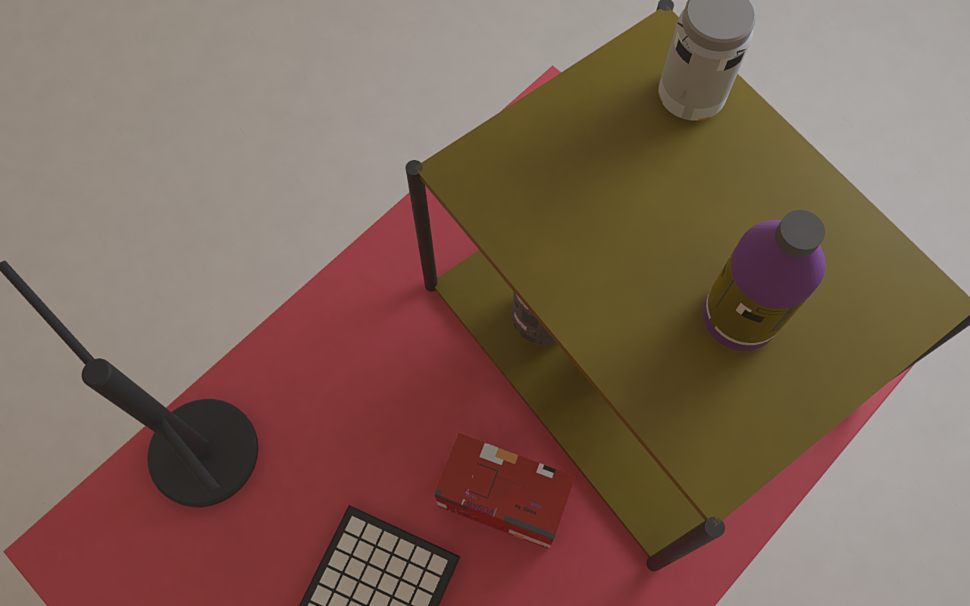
**How much distance separates the camera from the bottle at column 765, row 280 (metres)?**
0.63 m.

**From the camera, how far is the box at column 504, row 491 (metres)?**
0.89 m.

**I'm trying to figure out if the spot at column 546, row 34 or the jar at column 705, row 56 is closer to the camera. Which?**
The jar at column 705, row 56.

**Now find how far the jar at column 705, row 56 is from the box at column 504, row 491. Measure in metres.**
0.45 m.

**Estimate depth: the spot at column 531, row 332. Measure in metres.**
0.99 m.

